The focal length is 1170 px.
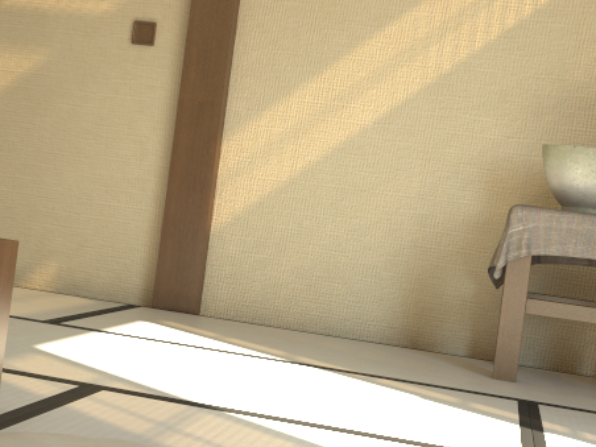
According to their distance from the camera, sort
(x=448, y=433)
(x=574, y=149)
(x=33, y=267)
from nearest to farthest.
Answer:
(x=448, y=433)
(x=574, y=149)
(x=33, y=267)

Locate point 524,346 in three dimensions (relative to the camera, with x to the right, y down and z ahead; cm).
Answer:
(87, 47, 465)

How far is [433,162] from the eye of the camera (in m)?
4.71

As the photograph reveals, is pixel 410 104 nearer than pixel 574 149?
No

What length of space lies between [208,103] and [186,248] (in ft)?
1.98

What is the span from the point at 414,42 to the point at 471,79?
0.27 meters

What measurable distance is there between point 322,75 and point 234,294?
0.97 metres

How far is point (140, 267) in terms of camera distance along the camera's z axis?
4917mm

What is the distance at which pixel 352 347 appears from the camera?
14.4ft

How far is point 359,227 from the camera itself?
4.76m

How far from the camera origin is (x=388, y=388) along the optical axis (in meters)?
3.45

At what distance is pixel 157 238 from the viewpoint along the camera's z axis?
193 inches

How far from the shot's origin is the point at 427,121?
472 cm

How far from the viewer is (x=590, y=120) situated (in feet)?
15.1

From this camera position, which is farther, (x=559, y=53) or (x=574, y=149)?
(x=559, y=53)

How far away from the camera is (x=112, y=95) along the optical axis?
494 centimetres

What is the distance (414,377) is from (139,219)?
163 cm

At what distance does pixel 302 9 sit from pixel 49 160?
126 centimetres

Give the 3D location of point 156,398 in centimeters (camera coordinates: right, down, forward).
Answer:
(-33, 41, 273)

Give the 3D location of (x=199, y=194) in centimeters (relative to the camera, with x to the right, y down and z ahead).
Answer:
(-40, -12, 479)

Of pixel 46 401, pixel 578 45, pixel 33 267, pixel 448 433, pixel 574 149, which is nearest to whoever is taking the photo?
pixel 46 401

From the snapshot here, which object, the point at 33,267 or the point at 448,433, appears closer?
the point at 448,433

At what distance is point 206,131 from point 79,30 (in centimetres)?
75
